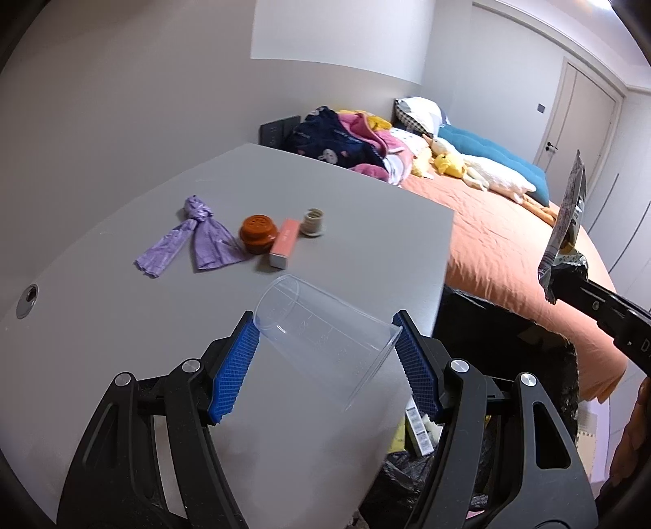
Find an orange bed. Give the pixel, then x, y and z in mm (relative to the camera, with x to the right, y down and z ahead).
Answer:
(508, 244), at (809, -60, 910)

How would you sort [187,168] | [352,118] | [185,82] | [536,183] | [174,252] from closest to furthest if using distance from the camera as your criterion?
[174,252], [185,82], [187,168], [352,118], [536,183]

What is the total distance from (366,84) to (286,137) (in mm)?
673

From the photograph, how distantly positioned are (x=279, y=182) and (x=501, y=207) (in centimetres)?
132.0

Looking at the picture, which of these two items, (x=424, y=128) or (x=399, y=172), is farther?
(x=424, y=128)

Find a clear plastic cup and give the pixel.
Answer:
(321, 338)

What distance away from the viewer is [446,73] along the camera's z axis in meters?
1.984

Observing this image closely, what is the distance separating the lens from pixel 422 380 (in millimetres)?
75

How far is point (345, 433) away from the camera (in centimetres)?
15.9

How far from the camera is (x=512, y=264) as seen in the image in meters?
0.819

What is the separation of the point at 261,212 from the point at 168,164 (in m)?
0.242

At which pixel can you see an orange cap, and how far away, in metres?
[257, 234], 0.267 metres

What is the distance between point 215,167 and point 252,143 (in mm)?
155

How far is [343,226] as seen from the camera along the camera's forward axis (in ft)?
1.131

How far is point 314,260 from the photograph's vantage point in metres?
0.289

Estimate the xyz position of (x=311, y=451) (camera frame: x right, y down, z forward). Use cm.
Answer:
(-1.2, 14.3, 14.6)

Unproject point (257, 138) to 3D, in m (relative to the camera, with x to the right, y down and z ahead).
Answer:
(-0.183, -0.310, 0.584)

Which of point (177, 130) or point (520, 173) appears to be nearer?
point (177, 130)

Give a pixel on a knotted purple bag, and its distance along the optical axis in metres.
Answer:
[199, 240], 0.279 metres

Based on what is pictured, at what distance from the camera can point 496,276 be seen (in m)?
0.773

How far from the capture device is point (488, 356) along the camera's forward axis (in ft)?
1.435

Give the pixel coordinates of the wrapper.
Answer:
(567,220)

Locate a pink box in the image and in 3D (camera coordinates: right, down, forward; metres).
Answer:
(284, 244), at (-0.048, -0.015, 0.274)
